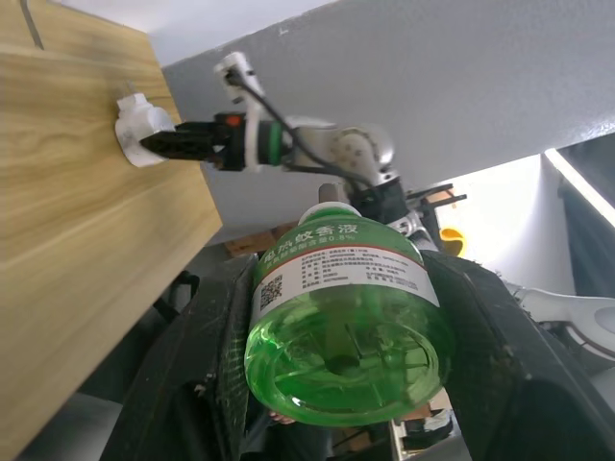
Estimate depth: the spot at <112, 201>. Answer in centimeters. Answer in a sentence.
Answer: The estimated depth of the spot at <112, 201> from the camera is 35.5 centimetres.
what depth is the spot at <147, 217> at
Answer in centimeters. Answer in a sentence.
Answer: The spot at <147, 217> appears at a camera distance of 40.3 centimetres.
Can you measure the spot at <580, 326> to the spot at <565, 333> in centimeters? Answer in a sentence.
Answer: The 3D distance between the spot at <580, 326> and the spot at <565, 333> comes to 1.4 centimetres.
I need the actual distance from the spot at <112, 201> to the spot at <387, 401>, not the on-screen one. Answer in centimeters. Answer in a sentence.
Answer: Measured point to point, the spot at <112, 201> and the spot at <387, 401> are 34.3 centimetres apart.
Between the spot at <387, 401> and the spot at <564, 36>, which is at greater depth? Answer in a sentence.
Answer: In terms of distance to the camera, between the spot at <387, 401> and the spot at <564, 36> the larger belongs to the spot at <564, 36>.
